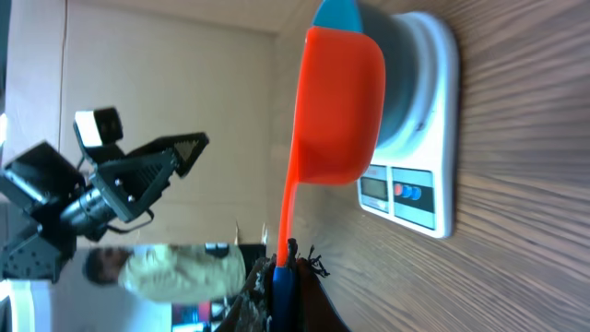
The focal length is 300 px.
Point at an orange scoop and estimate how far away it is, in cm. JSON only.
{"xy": [341, 88], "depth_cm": 9.5}
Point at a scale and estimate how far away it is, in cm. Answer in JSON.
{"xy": [407, 183], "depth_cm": 30.3}
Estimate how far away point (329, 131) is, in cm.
9.6
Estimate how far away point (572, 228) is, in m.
0.181
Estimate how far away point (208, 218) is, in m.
1.041
